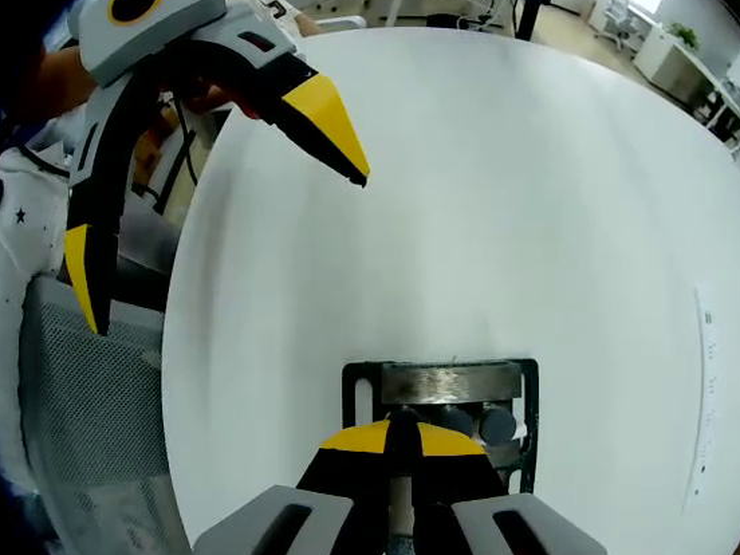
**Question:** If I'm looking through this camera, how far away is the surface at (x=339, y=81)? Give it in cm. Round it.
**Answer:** 30 cm

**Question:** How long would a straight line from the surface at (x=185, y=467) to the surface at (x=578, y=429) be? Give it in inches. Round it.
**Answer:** 13 in

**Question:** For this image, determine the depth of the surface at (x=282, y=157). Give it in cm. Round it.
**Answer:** 26 cm

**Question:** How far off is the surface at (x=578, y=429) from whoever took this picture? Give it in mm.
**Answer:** 155 mm

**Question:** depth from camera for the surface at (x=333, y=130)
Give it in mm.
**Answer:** 107 mm

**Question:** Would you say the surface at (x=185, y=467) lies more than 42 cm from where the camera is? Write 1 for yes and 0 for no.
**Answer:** 0

